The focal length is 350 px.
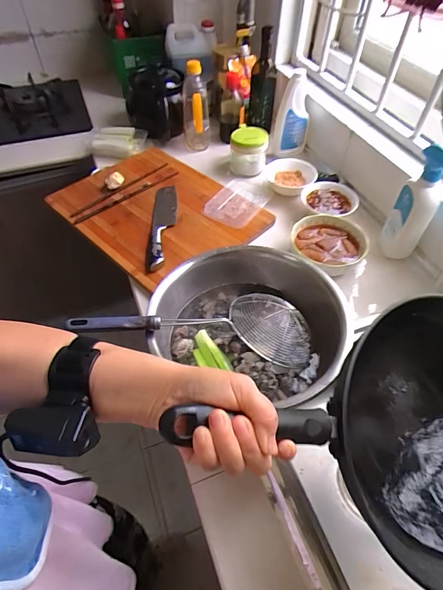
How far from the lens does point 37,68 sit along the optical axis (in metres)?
1.374

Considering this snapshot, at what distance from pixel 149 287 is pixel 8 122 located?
99.2cm

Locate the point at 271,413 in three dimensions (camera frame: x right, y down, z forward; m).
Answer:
(0.037, 0.088, 0.263)

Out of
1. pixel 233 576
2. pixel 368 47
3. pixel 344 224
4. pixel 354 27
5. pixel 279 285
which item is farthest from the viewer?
pixel 354 27

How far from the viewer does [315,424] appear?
0.311 m

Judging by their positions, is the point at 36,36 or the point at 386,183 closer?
the point at 386,183

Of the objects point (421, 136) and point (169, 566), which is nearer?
point (421, 136)

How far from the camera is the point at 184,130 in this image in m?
1.072

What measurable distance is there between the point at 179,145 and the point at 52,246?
524 millimetres

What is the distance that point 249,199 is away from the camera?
0.895m

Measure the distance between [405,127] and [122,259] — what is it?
0.732m

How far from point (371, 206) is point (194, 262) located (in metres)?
0.547

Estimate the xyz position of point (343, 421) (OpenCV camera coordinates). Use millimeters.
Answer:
(123, 128, 358)

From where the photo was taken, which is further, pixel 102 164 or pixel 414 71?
pixel 102 164

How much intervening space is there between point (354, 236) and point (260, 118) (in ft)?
1.693

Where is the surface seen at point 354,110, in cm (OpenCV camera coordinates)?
(33.6, -46.6, 89.0)

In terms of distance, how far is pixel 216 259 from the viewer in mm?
625

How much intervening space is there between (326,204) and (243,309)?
0.371 meters

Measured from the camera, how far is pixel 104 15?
1290 mm

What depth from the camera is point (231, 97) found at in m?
1.017

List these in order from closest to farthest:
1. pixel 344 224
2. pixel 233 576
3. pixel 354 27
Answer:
pixel 233 576 < pixel 344 224 < pixel 354 27

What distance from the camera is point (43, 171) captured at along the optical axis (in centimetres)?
107.1

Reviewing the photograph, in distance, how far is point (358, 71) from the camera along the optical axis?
3.015ft
